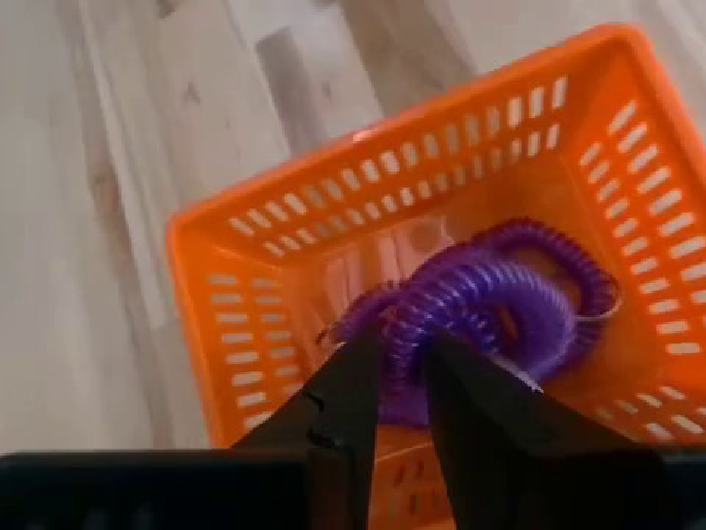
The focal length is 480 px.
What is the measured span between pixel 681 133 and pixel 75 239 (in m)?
0.254

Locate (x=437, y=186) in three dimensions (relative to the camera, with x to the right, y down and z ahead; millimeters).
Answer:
(31, -29, 176)

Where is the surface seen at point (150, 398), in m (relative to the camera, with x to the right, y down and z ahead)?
(-0.090, 0.059, 0.213)

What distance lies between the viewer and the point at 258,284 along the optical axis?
0.602ft

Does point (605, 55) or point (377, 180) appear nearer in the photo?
point (605, 55)

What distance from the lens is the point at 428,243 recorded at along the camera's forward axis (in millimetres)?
187

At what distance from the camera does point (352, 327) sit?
0.557 feet

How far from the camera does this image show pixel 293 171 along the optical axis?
151 millimetres

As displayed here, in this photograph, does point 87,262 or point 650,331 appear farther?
point 87,262

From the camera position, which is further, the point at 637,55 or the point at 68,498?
the point at 637,55

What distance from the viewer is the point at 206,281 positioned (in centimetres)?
15.9

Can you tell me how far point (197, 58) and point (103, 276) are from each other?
0.117 metres

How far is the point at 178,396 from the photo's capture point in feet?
0.686

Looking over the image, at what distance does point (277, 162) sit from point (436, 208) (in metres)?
0.076

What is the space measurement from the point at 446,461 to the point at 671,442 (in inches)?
3.05

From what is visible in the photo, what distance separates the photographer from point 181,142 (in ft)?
0.762

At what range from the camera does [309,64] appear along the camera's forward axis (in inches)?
8.68
